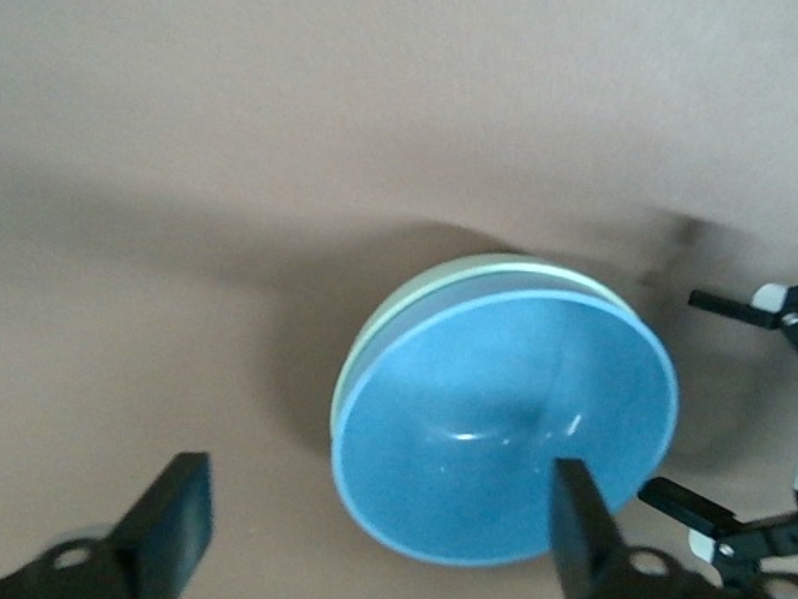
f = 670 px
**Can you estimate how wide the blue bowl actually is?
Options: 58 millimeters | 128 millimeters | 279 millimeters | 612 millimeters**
128 millimeters

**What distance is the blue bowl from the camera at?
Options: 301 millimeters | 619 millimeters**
301 millimeters

